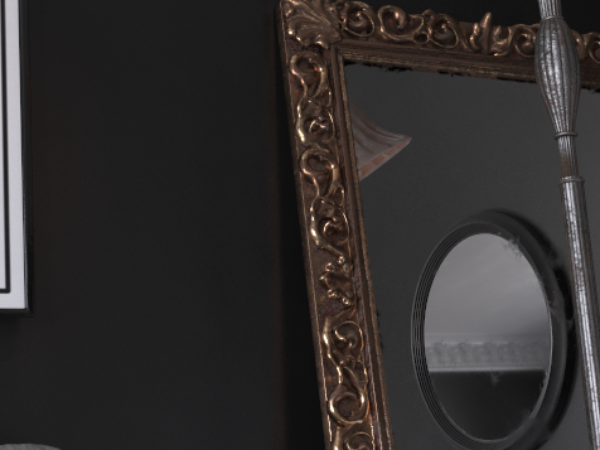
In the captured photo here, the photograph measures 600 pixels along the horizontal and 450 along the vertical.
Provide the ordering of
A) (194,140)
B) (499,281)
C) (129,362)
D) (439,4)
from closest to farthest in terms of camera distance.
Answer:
1. (129,362)
2. (194,140)
3. (499,281)
4. (439,4)

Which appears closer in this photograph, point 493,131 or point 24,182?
point 24,182

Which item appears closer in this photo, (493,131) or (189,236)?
(189,236)

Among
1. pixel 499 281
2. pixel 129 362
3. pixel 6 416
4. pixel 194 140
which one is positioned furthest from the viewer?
pixel 499 281

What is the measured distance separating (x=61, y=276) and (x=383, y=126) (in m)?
0.75

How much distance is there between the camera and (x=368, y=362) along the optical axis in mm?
2106

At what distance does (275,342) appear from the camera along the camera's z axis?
2150 millimetres

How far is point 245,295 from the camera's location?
2141mm

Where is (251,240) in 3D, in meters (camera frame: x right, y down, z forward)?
(-0.09, 0.03, 2.18)

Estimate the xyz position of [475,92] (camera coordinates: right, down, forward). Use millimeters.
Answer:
(374, -283, 2464)

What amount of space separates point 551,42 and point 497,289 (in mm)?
734

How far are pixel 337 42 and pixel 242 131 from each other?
28 centimetres

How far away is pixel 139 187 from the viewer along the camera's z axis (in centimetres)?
209

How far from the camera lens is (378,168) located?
7.49ft

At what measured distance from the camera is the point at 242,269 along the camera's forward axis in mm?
2151

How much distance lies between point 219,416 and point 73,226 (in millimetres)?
444

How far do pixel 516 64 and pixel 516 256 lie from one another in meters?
0.44

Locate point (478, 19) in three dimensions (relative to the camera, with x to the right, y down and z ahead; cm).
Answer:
(39, -46, 256)

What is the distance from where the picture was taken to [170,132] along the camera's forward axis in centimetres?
214

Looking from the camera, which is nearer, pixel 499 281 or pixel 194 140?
pixel 194 140

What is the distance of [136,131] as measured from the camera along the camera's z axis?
2.11m

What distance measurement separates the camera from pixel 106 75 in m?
2.11

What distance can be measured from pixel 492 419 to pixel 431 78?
72 cm
